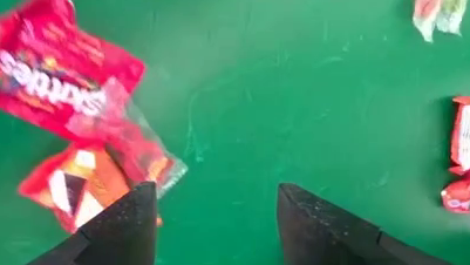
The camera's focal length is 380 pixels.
from the fingertips, is the red packet at [46, 66] under 0.08 m away no
